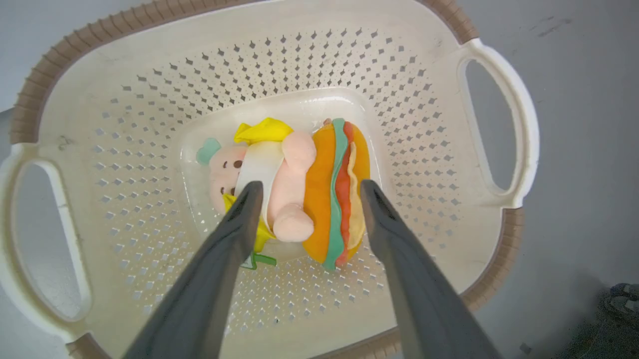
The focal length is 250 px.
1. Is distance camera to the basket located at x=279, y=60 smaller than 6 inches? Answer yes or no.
No
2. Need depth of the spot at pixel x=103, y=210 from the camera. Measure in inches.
6.9 inches
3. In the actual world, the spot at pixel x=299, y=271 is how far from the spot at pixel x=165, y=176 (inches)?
6.8 inches
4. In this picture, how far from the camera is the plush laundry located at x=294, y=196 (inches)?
8.7 inches
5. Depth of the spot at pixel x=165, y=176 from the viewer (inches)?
10.1 inches
